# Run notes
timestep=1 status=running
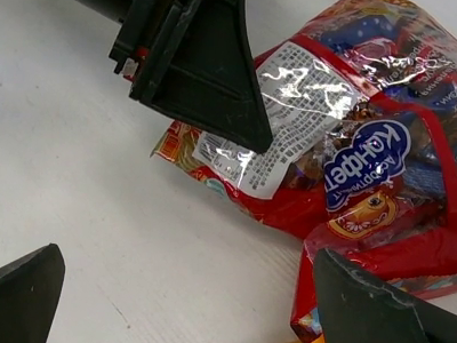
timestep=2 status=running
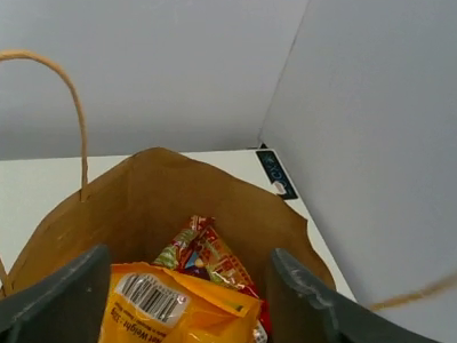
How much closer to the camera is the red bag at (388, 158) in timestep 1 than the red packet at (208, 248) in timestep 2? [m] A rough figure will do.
0.08 meters
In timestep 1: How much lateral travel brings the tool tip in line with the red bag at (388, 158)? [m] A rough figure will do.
Right: 0.10 meters
